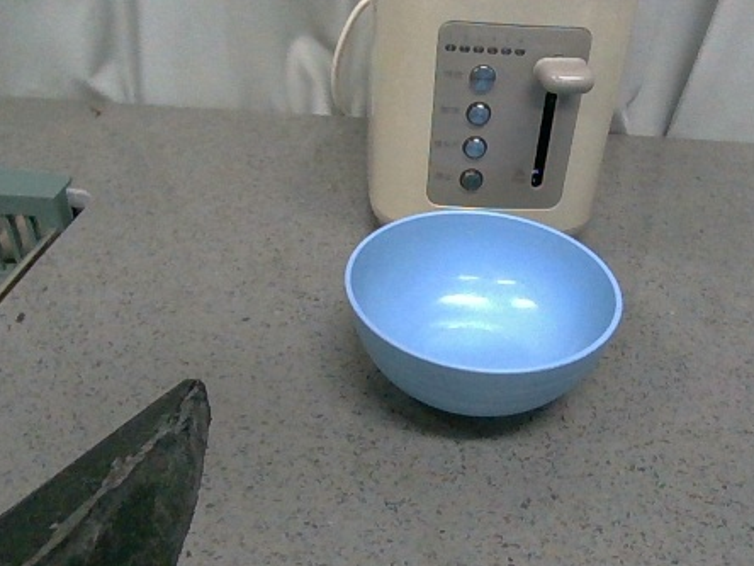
Of two statements, 'the toaster is left of the centre' and 'the toaster is right of the centre', which is false, the first or the second?
A: the second
B: the first

B

Using clock directions with 12 straight ahead, is the toaster nearer 3 o'clock or 9 o'clock for someone in front of the camera facing it?
A: 9 o'clock
B: 3 o'clock

A

